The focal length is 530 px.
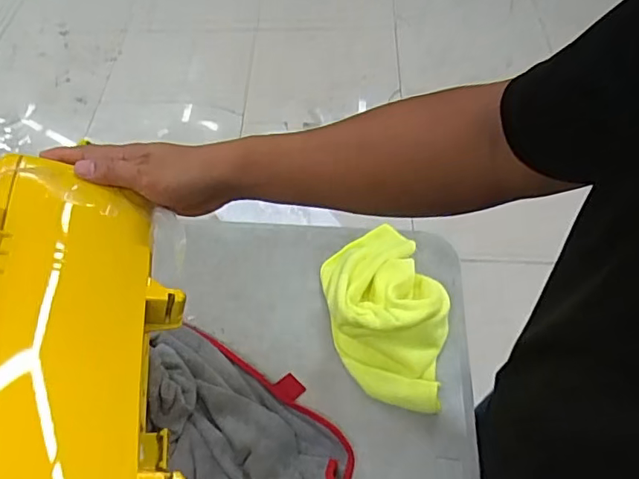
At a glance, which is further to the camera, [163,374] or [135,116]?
[135,116]

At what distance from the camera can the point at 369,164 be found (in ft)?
1.400

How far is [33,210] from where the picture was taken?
389mm

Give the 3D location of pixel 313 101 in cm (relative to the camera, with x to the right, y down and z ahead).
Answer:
(-2.5, -48.1, 188.4)

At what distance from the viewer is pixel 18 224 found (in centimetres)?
37.3

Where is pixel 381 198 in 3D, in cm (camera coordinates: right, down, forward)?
(4.9, -3.3, 44.3)

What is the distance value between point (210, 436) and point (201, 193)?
1.066 ft

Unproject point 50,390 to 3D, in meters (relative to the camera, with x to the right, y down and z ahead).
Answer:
(-0.174, 0.098, 0.325)

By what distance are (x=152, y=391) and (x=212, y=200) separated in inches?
11.06

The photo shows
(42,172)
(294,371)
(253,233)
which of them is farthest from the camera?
(253,233)

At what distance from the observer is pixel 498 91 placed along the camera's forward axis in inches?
15.92

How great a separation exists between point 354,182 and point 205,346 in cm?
35.5

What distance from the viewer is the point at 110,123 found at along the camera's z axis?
6.232 feet

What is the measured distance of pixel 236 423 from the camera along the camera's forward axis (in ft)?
2.016

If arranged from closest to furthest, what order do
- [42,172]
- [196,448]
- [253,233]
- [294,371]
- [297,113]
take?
[42,172] < [196,448] < [294,371] < [253,233] < [297,113]

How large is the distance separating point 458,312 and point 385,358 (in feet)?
0.421

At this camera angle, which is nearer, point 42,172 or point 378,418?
point 42,172

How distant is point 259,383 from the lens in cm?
65.8

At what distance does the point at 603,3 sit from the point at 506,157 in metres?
2.517

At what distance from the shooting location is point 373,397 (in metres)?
0.655

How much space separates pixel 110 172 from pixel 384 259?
15.42 inches

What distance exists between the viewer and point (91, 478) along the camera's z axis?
0.306 m

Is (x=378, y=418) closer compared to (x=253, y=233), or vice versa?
(x=378, y=418)
